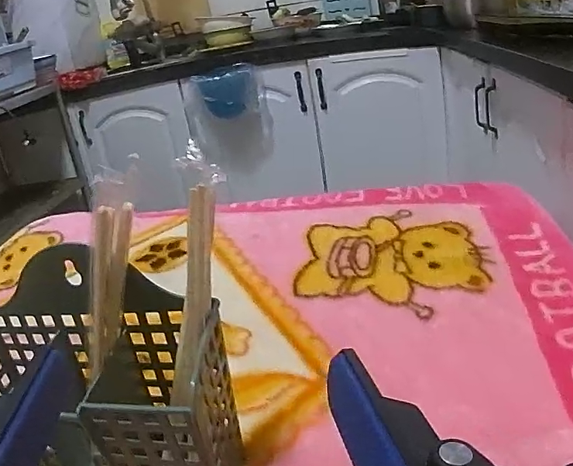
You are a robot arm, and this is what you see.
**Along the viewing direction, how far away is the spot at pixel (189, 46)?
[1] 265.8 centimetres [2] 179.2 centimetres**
[2] 179.2 centimetres

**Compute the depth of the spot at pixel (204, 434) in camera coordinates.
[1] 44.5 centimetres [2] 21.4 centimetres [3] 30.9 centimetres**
[2] 21.4 centimetres

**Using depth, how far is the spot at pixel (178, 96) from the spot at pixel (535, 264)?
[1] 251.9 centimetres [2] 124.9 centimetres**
[2] 124.9 centimetres

